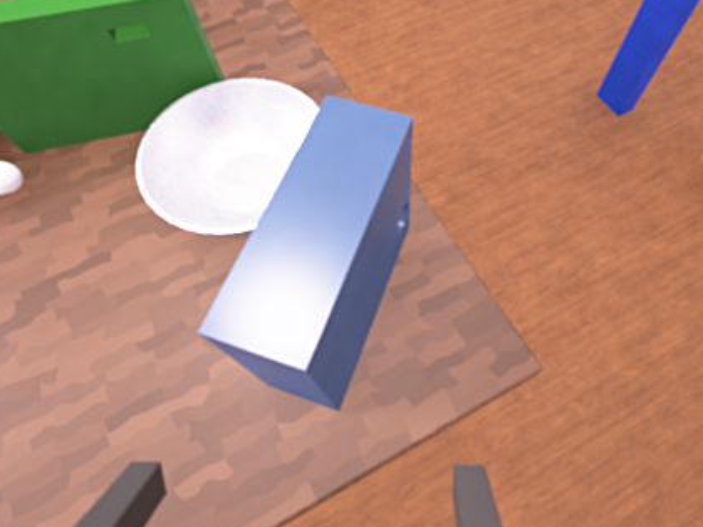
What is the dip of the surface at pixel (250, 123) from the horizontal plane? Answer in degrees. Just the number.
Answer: 42
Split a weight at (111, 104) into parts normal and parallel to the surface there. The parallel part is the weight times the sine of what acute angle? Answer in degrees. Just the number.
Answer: 90
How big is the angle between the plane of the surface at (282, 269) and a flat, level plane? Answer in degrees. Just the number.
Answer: 0
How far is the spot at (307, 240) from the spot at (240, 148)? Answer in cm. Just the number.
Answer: 22.7
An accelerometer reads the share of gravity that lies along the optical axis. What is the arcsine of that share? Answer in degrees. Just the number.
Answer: 63
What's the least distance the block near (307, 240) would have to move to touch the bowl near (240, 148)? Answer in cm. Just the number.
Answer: 1.4
